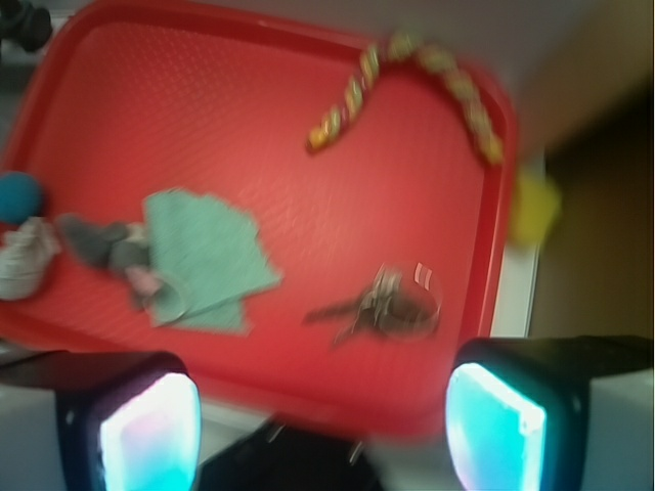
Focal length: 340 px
Straight-line distance, pixel (495,329) to pixel (556,178)? [inches] Answer in a sentence. The direct distance between pixel (495,329) and pixel (556,178) works out to 5.6 inches.
Is pixel (556,178) out past 15 inches from the camera? (yes/no) no
what depth is pixel (95,18) at
[inches] Answer in a sentence. From where the picture was taken, pixel (95,18) is about 10.6 inches away.
I want to know how far pixel (146,266) is from pixel (95,18). [inches] Answer in a sentence. distance from pixel (146,266) to pixel (95,18) is roughly 8.9 inches
